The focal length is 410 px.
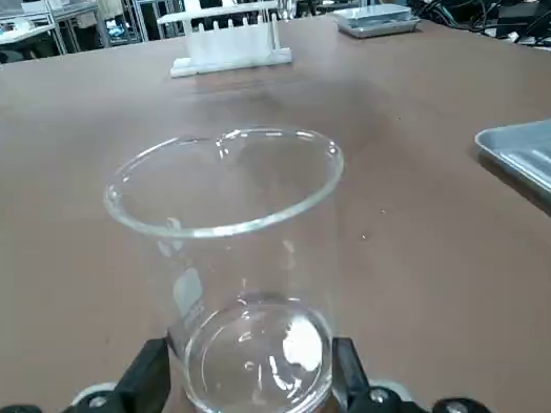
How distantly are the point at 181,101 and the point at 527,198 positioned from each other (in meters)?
0.46

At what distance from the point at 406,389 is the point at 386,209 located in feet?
0.45

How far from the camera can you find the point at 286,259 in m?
0.23

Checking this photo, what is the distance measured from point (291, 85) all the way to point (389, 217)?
0.37m

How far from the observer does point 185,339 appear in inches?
7.12

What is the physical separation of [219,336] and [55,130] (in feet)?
1.54

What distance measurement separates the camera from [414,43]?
29.35 inches

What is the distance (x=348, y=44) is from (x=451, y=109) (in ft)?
1.41

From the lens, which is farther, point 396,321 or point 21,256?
point 21,256

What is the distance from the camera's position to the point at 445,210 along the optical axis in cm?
27.0

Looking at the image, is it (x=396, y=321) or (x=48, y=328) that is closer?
(x=396, y=321)

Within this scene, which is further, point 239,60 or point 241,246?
point 239,60

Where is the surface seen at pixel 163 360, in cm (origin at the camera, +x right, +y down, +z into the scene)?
(-3.8, 5.3, 13.8)

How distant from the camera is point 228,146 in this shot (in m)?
0.18

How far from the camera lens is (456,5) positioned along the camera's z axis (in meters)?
0.86

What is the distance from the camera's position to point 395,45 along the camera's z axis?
0.75m

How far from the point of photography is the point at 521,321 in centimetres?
18.6

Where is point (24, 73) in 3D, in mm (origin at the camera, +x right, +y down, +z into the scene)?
(-617, -329, 995)

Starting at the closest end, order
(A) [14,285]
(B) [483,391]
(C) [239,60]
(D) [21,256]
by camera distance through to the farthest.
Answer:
(B) [483,391] < (A) [14,285] < (D) [21,256] < (C) [239,60]

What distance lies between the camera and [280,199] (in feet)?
0.59

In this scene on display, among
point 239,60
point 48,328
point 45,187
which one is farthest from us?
point 239,60

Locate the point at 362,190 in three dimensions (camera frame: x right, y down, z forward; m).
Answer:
(0.065, -0.012, 0.307)

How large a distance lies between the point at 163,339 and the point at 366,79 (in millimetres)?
516
